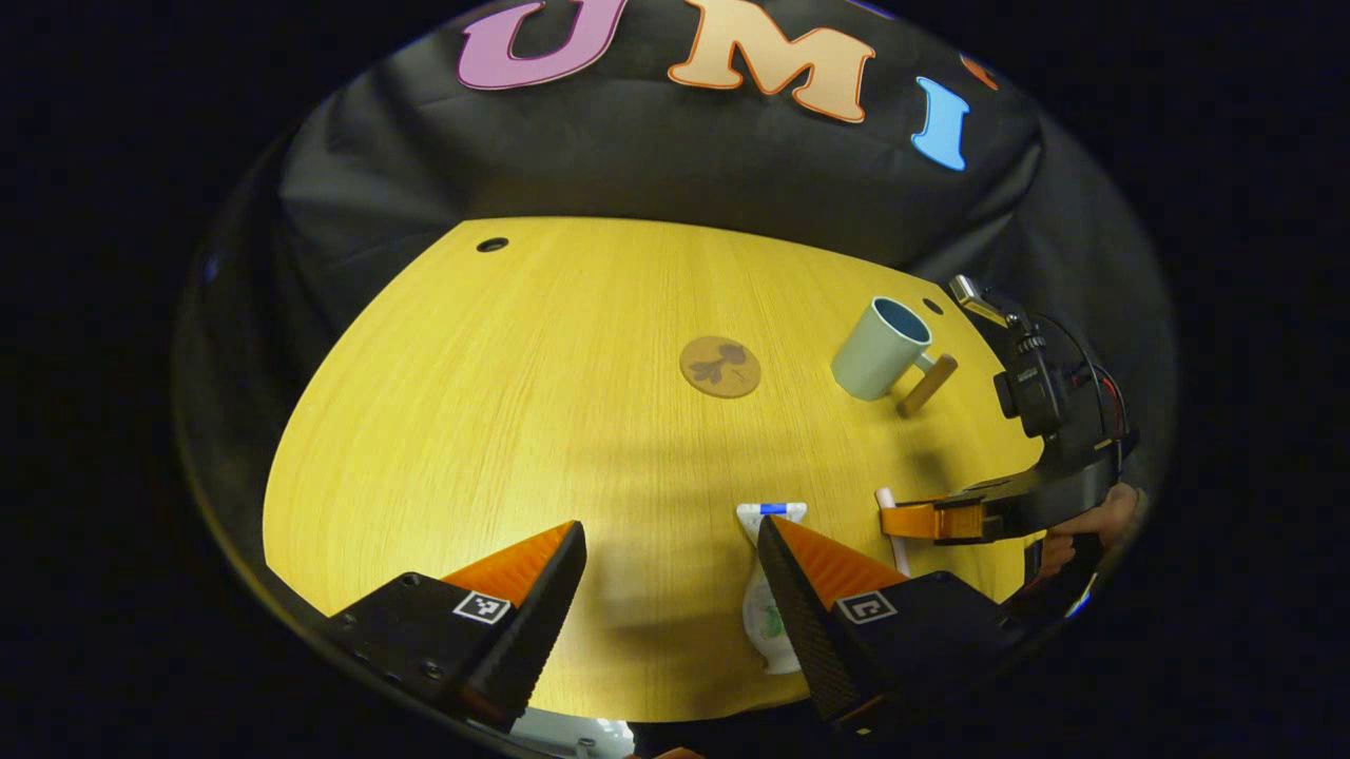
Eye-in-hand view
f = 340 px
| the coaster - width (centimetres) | 7.8 |
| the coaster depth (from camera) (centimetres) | 31.0 |
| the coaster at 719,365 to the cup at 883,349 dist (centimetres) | 15.6 |
